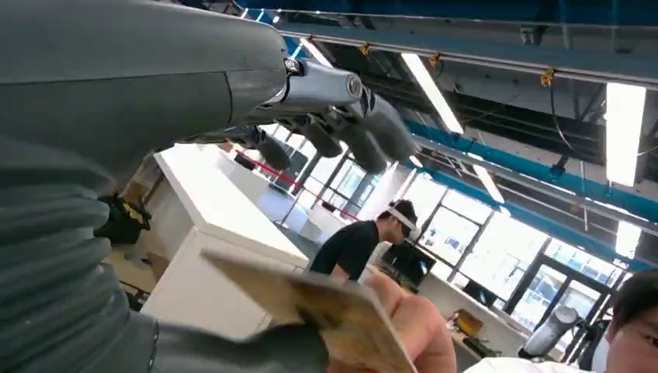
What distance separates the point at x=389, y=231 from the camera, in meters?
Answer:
Somewhere near 2.053 m.
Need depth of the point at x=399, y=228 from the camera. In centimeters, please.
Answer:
205.7 cm, roughly.
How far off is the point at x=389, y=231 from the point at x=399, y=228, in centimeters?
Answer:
They're about 6.2 cm apart.
